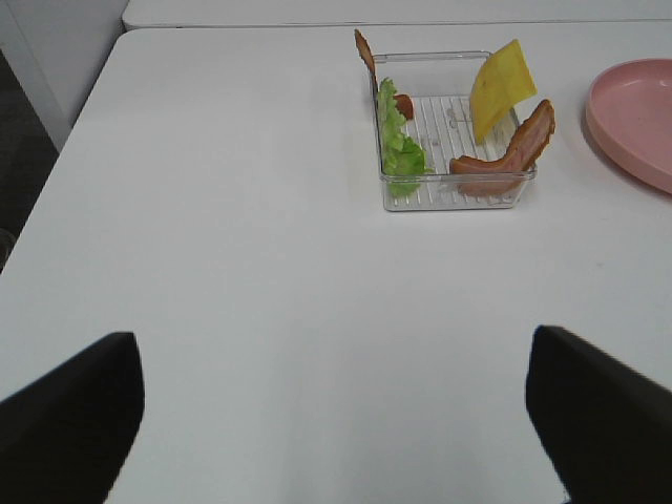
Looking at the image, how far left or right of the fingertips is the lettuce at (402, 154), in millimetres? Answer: 69 millimetres right to line up with the lettuce at (402, 154).
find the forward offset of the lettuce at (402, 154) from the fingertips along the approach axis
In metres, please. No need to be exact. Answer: Roughly 0.37 metres ahead of the tips.
